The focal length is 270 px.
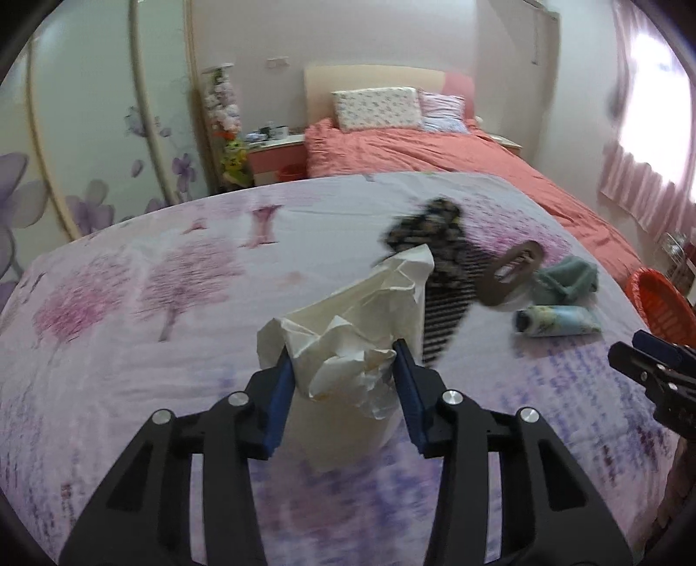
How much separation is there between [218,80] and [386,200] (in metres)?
1.975

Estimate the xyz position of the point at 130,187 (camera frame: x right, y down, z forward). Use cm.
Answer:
(-103.4, -46.4, 90.1)

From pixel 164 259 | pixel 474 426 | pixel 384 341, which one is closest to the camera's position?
pixel 474 426

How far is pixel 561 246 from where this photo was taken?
0.262 metres

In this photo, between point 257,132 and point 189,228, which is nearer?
point 189,228

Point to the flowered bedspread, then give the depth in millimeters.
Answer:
(131, 348), 172 millimeters

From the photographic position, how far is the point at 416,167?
1.142 metres

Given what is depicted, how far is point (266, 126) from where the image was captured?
71.68 inches

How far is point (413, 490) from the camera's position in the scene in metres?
0.109

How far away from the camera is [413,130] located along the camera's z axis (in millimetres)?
1724

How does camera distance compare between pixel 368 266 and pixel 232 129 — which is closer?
pixel 368 266

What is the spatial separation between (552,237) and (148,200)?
157.6 centimetres

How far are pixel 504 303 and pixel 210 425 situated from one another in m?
0.225

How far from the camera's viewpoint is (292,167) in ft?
5.785

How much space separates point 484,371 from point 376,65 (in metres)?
2.281

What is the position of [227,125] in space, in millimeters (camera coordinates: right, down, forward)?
(-892, -1193, 1594)

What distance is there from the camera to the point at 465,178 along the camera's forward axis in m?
0.405

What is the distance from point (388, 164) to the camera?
1.156 m
